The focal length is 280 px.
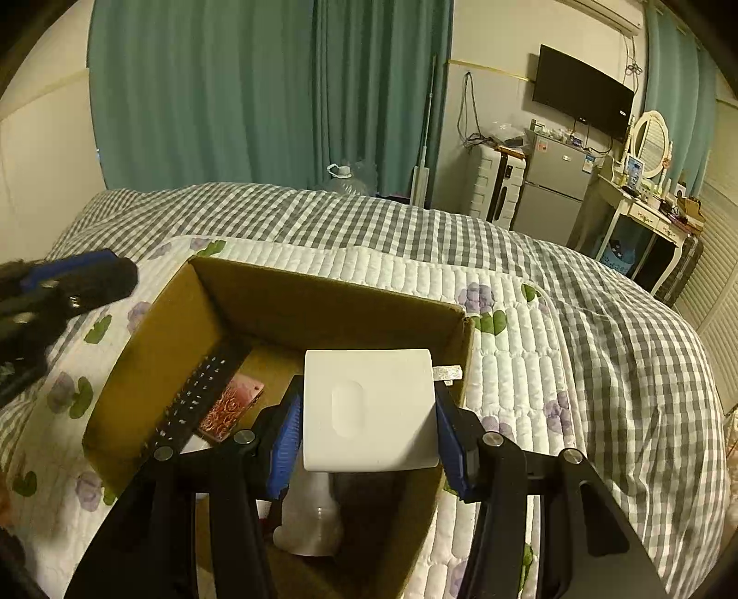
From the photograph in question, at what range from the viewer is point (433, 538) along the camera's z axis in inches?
6.34

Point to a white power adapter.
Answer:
(369, 410)

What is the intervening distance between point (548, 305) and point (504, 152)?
1.37 m

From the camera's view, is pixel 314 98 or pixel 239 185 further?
pixel 314 98

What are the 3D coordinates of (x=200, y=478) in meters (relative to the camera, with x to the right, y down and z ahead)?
(-0.049, 0.049, 0.061)

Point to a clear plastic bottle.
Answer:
(314, 516)

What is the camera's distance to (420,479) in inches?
5.59

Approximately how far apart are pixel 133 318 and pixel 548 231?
1884 mm

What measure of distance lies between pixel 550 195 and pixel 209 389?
1767mm

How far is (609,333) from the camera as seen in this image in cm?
21.9

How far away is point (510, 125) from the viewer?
1.26 metres

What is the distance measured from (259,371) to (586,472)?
260 mm

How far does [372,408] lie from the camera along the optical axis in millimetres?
98

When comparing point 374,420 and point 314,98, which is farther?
point 314,98

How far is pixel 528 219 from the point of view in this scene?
1.44 metres

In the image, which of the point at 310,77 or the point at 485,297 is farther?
the point at 310,77

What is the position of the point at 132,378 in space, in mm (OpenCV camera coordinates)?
(-178, 52, 155)

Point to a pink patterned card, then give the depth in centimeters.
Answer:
(231, 408), 21.2 centimeters

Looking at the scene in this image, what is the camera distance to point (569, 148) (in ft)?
3.57

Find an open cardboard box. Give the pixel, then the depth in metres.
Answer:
(332, 295), 0.188 metres

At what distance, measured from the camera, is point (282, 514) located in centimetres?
15.3

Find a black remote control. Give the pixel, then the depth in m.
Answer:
(199, 392), 0.216 m
